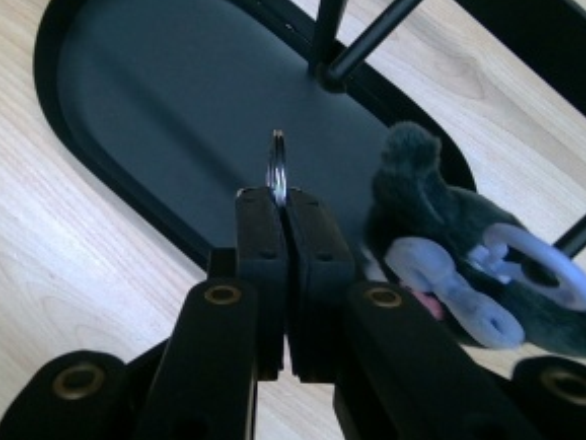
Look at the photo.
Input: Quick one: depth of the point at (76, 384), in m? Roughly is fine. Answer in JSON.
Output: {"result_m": 0.05}
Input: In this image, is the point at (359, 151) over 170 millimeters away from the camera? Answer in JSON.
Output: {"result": true}
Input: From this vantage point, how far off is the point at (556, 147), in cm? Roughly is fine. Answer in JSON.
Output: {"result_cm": 30}
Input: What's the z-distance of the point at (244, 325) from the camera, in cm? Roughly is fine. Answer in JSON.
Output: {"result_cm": 7}
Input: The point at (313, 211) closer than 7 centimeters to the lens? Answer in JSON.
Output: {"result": false}
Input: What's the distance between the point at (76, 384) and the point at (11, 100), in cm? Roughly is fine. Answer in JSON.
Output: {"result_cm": 30}
